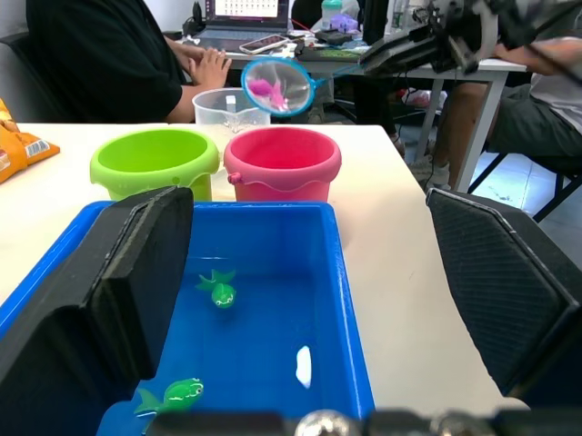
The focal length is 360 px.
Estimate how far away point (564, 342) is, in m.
0.057
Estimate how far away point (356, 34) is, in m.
1.366
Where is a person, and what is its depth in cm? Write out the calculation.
Location: (110, 54)
Edges: (33, 61), (230, 61)
Apparent span = 230 − 33 = 197 px
True span ≈ 45.8 cm
Depth = focal length × true span ÷ apparent span = 360 × 45.8 ÷ 197 = 83.7 cm
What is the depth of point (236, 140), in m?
0.377
